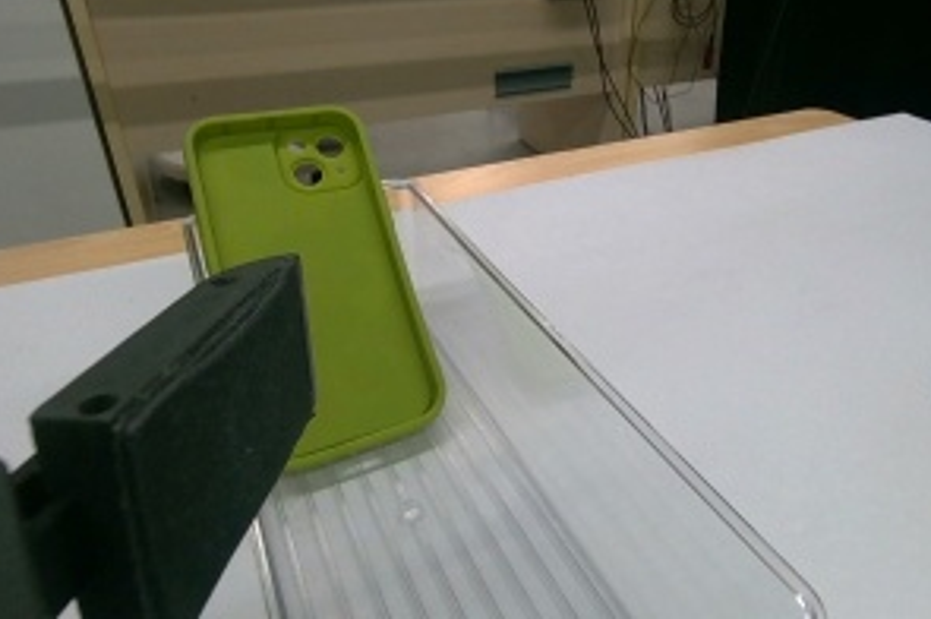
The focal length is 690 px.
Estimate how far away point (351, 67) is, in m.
1.459
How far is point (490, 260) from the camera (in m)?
0.412
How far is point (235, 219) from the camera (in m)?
0.286
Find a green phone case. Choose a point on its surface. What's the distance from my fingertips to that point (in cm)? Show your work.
Where the fingertips would meet: at (609, 284), depth ~ 11.4 cm
Green phone case: at (285, 184), depth ~ 30.0 cm
Ahead = object depth - fingertip depth = 30.0 - 11.4 = 18.6 cm
Right of the fingertips ~ -12.6 cm
Down from the fingertips ~ -3.1 cm
Distance = sqrt(ahead**2 + right**2 + down**2) = sqrt(18.6**2 + (-12.6)**2 + (-3.1)**2) = 22.7 cm
